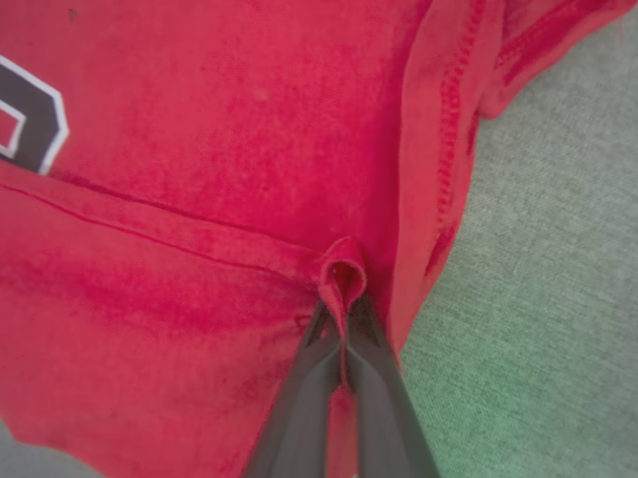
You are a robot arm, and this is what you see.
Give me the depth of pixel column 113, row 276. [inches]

4.3 inches

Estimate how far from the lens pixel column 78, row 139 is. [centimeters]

11.1 centimeters

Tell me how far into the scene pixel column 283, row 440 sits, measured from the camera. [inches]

2.1 inches

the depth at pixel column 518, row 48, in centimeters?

8.6 centimeters

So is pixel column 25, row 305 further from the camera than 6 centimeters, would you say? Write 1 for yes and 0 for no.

1

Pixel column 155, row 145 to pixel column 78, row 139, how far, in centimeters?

2.8 centimeters

